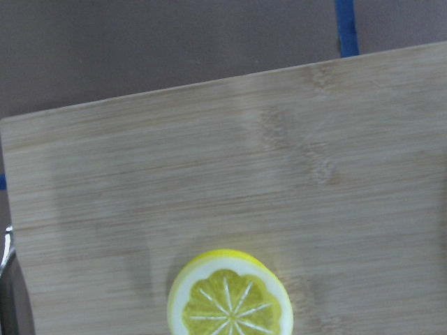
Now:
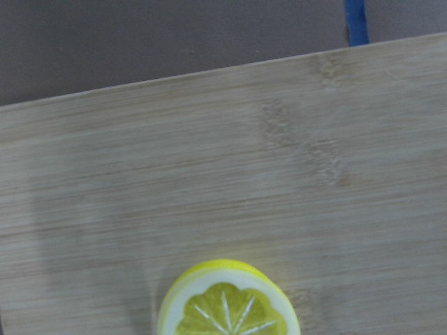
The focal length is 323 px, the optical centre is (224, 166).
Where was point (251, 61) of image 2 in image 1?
[251, 70]
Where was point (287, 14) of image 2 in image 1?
[284, 27]
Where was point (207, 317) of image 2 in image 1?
[210, 299]
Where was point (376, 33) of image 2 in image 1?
[366, 44]
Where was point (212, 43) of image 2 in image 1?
[216, 55]
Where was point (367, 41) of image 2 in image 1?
[357, 52]
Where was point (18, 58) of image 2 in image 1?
[42, 69]
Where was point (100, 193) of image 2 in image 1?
[117, 190]
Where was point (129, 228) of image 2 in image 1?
[142, 221]
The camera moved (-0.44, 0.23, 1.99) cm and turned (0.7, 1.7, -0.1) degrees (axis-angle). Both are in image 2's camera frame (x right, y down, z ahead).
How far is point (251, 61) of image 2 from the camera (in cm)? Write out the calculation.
Same point in image 1: (251, 70)
Lens distortion: small
With the camera's turn undone = (251, 70) rotated by (-0.7, -1.7, 0.1) degrees = (241, 75)
Parallax in y = 75 - 61 = 14 px
Pixels from centre = 75 - 166 = -91 px
Depth = (focal length * move down - pixels from centre * move ahead) / parallax = (323 * 0.23 - (-91) * 1.99) / 14 = (74.29 - (-181.09)) / 14 = 255.38 / 14 = 18.2 cm
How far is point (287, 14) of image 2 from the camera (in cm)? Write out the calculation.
Same point in image 1: (284, 27)
Lens distortion: small
With the camera's turn undone = (284, 27) rotated by (-0.7, -1.7, 0.1) degrees = (274, 32)
Parallax in y = 32 - 14 = 18 px
Pixels from centre = 32 - 166 = -134 px
Depth = (focal length * move down - pixels from centre * move ahead) / parallax = (323 * 0.23 - (-134) * 1.99) / 18 = (74.29 - (-266.66)) / 18 = 340.95 / 18 = 18.9 cm
